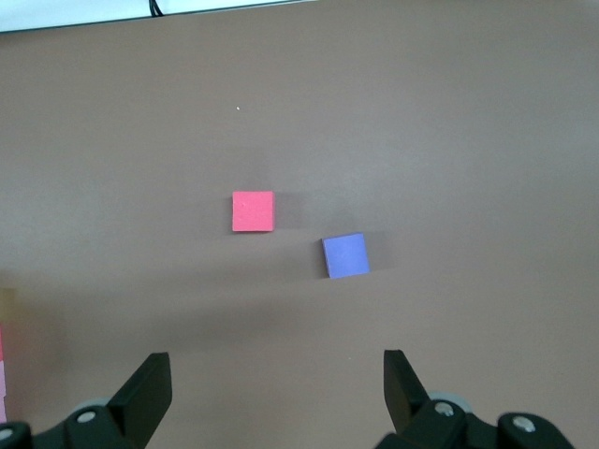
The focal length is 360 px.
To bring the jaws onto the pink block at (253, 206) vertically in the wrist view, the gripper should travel 4.5 centimetres up.
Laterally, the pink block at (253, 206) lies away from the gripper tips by 5.8 centimetres left.
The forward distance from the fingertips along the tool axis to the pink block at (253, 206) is 38.2 centimetres.
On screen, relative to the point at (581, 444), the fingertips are higher.
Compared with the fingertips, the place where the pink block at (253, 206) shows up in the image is higher.
